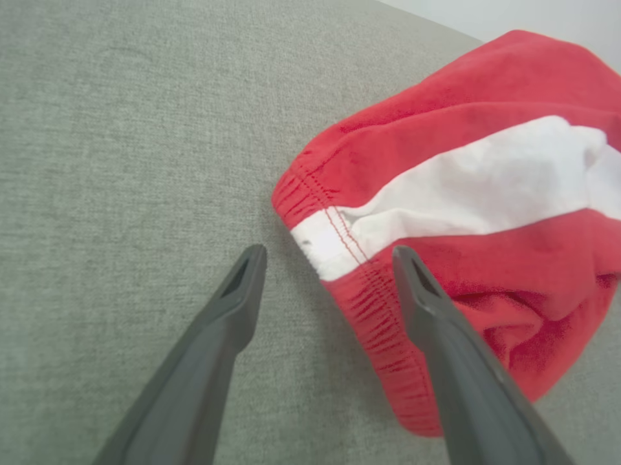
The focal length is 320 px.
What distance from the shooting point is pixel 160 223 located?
0.381 ft

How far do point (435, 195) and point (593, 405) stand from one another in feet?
0.502

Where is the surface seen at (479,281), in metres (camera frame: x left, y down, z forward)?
(-0.064, 0.018, 0.115)

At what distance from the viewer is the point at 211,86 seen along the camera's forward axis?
15.8 centimetres

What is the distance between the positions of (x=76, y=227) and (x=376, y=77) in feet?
0.662

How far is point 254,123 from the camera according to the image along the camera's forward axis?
0.511 ft

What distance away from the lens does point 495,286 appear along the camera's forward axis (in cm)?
11.4

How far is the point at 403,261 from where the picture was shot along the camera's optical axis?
0.309 feet

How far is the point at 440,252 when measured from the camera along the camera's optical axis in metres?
0.119

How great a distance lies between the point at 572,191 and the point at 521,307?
0.157 feet

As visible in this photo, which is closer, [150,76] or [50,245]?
[50,245]

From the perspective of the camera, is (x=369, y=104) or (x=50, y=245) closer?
(x=50, y=245)

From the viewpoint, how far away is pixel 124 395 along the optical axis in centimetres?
8.8

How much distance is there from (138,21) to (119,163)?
97 mm

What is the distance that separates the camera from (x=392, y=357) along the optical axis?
0.109 m

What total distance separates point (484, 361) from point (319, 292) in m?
0.070

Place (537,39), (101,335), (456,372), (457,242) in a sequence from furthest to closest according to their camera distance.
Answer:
(537,39) > (457,242) > (101,335) > (456,372)

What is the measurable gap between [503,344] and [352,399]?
0.059m

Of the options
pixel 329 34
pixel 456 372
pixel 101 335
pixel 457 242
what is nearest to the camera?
pixel 456 372

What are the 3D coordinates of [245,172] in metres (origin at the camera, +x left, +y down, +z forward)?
(0.028, -0.026, 0.139)

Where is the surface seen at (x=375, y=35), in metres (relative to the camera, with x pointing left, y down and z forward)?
(-0.055, -0.165, 0.263)

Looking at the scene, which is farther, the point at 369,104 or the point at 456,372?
the point at 369,104

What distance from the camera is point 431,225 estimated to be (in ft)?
0.394
